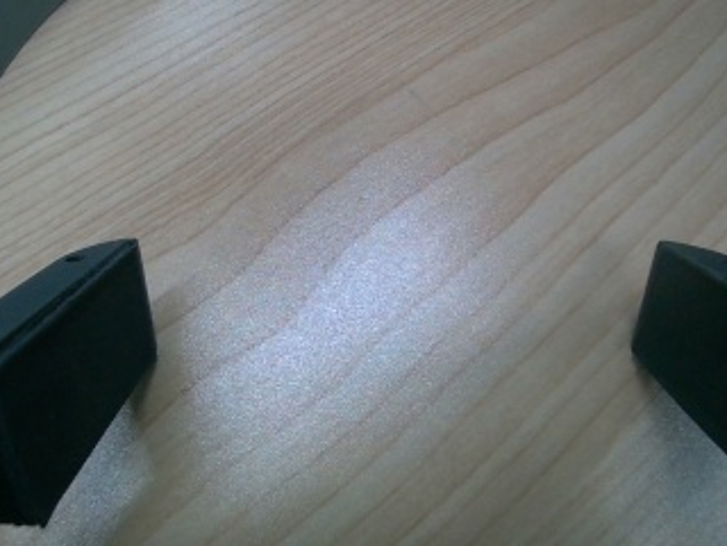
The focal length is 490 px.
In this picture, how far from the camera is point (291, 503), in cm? 8.5cm.
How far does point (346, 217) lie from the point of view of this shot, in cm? That's 10.7cm.
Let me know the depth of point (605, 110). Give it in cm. About 11.9cm from the camera.
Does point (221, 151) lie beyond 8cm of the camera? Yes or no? Yes
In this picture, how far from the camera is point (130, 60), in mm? Roughly 123mm from the viewpoint.
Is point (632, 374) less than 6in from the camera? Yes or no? Yes
